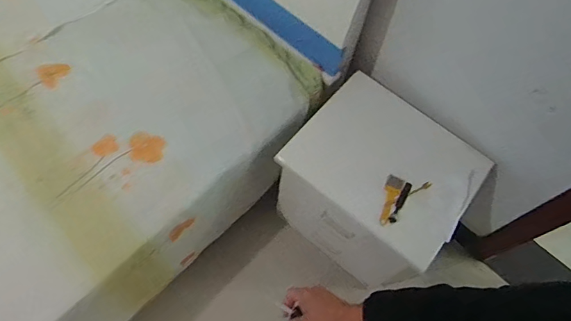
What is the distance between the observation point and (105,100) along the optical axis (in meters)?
1.07

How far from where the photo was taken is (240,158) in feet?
3.47

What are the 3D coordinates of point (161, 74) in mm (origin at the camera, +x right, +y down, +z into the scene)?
(-332, -230, 1117)

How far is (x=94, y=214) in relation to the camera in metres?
0.95

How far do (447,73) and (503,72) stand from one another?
7.08 inches

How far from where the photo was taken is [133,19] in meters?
1.20

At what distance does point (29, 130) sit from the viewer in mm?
1006

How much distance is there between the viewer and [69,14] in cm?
121.0

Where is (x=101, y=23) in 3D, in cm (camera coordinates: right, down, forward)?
(-52.8, -39.2, 119.4)

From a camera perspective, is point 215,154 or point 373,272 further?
point 373,272

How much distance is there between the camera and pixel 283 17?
116.2 cm

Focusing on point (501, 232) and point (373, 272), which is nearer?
point (501, 232)

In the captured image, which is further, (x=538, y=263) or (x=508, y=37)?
(x=538, y=263)

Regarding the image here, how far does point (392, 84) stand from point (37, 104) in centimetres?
101.3

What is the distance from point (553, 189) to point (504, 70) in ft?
1.27

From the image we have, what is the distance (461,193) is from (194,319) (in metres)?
0.98

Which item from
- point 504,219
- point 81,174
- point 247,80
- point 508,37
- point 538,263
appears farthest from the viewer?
point 538,263

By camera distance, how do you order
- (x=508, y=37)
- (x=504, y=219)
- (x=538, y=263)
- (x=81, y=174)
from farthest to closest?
(x=538, y=263) > (x=504, y=219) > (x=81, y=174) > (x=508, y=37)

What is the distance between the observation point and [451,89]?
3.824ft

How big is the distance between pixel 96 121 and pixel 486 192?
115.0 centimetres

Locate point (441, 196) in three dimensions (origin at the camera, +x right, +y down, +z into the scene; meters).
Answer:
(0.415, 0.095, 1.112)

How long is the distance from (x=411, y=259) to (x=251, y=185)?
0.60 metres

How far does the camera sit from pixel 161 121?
1051mm
